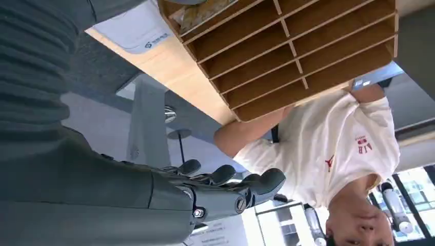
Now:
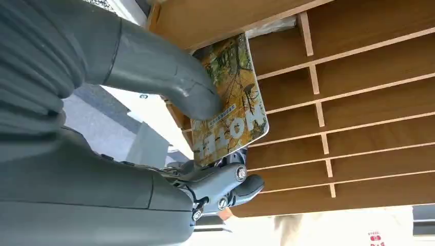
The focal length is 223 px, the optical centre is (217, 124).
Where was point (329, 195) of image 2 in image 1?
[303, 88]
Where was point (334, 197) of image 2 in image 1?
[307, 88]
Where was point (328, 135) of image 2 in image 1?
[295, 40]
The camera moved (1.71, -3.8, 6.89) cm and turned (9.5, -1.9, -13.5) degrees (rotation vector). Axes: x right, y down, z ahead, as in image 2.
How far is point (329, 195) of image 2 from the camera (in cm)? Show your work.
In image 1: (303, 88)
Lens distortion: small
Corrected for the turn = (303, 88) rotated by (-9.5, 1.9, 13.5) degrees = (313, 147)
Disparity in y = 147 − 195 = -48 px
Pixels from centre = 147 − 124 = 23 px
Depth = (focal length × move down − pixels from centre × move ahead) ÷ disparity = (223 × (-3.8) − 23 × 6.89) ÷ (-48) = (-847.4 − 158.47) ÷ (-48) = -1005.87 ÷ (-48) = 21.0 cm
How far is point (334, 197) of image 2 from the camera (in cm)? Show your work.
In image 1: (307, 88)
Lens distortion: small
Corrected for the turn = (307, 88) rotated by (-9.5, 1.9, 13.5) degrees = (317, 148)
Disparity in y = 148 − 197 = -49 px
Pixels from centre = 148 − 124 = 24 px
Depth = (focal length × move down − pixels from centre × move ahead) ÷ disparity = (223 × (-3.8) − 24 × 6.89) ÷ (-49) = (-847.4 − 165.36) ÷ (-49) = -1012.76 ÷ (-49) = 20.7 cm
